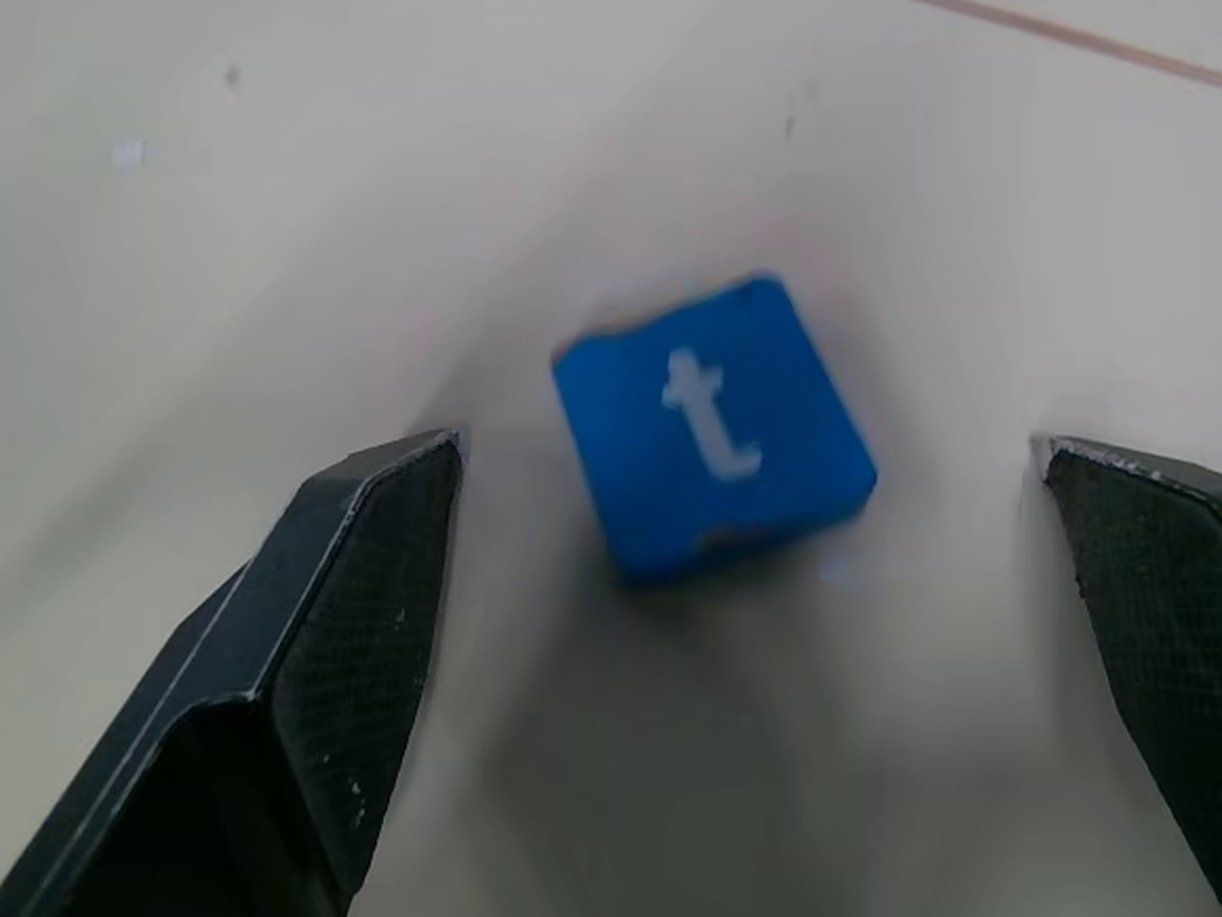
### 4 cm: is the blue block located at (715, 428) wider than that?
No

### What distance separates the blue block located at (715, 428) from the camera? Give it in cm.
About 9.4 cm

